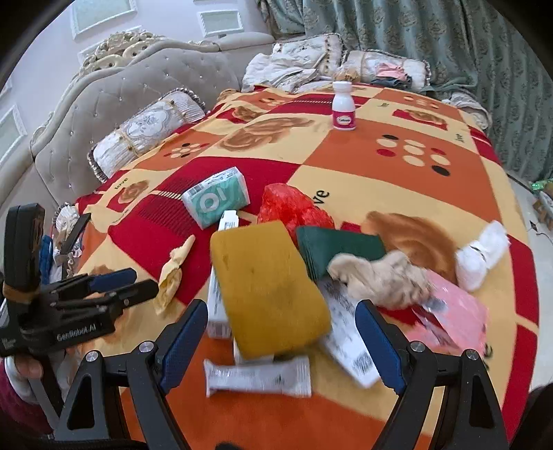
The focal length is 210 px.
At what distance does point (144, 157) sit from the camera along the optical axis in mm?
650

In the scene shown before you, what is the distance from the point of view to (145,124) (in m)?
0.72

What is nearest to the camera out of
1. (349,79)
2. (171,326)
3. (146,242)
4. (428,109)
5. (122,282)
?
(171,326)

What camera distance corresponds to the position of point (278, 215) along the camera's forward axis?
0.19m

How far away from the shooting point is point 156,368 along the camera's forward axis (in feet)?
0.20

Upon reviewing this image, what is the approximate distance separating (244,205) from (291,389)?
219mm

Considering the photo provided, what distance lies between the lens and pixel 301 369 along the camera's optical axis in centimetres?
13.6

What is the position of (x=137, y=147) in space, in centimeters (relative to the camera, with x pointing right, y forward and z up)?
(-60.9, 70.8, 42.9)

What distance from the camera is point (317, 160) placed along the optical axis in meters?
0.32

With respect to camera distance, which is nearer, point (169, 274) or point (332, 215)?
point (169, 274)

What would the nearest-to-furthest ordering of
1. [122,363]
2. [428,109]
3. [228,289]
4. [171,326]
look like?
[122,363]
[171,326]
[228,289]
[428,109]

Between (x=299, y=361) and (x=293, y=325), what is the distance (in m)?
0.04

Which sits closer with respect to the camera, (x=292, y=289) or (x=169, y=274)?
(x=292, y=289)

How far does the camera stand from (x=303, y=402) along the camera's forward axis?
0.13 metres

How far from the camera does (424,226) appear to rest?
204 mm

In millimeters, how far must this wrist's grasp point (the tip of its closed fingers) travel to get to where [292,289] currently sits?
14

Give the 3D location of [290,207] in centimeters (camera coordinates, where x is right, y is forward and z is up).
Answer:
(1.1, 19.2, 3.5)

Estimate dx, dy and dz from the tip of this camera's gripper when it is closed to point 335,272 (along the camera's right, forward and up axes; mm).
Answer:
(39, 19, 18)

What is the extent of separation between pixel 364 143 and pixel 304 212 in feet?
0.83

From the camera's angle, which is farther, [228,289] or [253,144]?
[253,144]

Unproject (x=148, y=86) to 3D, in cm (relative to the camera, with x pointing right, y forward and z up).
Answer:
(-69.4, 73.7, 85.1)

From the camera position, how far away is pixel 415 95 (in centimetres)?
59.8

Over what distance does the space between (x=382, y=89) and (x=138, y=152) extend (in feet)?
3.55

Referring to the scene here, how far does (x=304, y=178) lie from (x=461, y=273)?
23.6 centimetres

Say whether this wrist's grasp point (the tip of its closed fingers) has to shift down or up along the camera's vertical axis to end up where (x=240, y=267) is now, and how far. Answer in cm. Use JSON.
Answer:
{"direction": "up", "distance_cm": 2.2}

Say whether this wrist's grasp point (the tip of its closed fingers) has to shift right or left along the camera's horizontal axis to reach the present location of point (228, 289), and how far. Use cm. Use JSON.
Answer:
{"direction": "left", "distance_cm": 3.3}

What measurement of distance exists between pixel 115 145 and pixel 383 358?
1.08 meters
